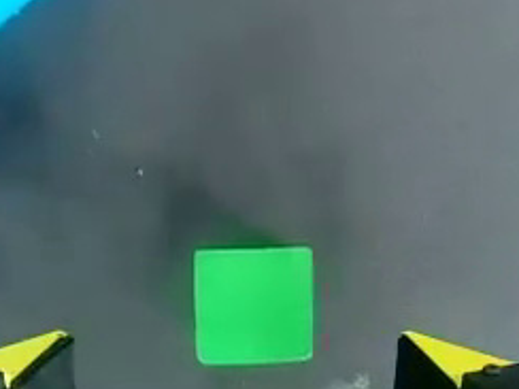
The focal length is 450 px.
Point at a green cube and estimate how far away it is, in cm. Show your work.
Position in the image: (254, 305)
Edges: (194, 307), (313, 307)
Size in the image = 313 − 194 = 119 px
True size ≈ 2.9 cm
Depth = focal length × true size / size in the image = 450 × 2.9 / 119 = 11.0 cm
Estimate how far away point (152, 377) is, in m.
0.13
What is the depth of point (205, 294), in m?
0.11
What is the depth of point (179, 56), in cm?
14.3
